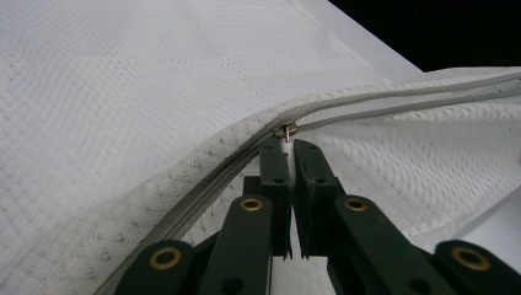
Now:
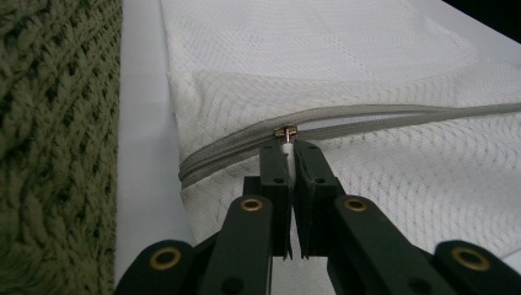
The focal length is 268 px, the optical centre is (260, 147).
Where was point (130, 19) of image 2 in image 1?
out of view
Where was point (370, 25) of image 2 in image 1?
[271, 42]
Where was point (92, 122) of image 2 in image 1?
out of view
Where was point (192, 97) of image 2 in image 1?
out of view
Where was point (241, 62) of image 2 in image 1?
[96, 99]
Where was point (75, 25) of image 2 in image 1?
out of view
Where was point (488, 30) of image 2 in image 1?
[384, 46]
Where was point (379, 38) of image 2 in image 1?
[279, 58]
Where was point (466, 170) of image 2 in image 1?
hidden
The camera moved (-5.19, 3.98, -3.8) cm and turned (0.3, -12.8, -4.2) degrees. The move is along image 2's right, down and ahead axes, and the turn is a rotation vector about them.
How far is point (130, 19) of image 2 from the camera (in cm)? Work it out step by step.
Same point in image 1: out of view, so can't triangulate
Estimated depth ≈ 27.4 cm
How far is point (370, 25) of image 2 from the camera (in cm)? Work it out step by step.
Same point in image 1: (271, 42)
Lens distortion: small
With the camera's turn undone = (271, 42) rotated by (-0.3, 12.8, 4.2) degrees = (340, 43)
Disparity in x = 340 - 370 = -30 px
Pixels from centre = 340 - 260 = 80 px
Depth = (focal length * move right - pixels from centre * move ahead) / disparity = (268 * (-5.19) - 80 * (-3.8)) / (-30) = (-1390.92 - (-304)) / (-30) = -1086.92 / (-30) = 36.2 cm
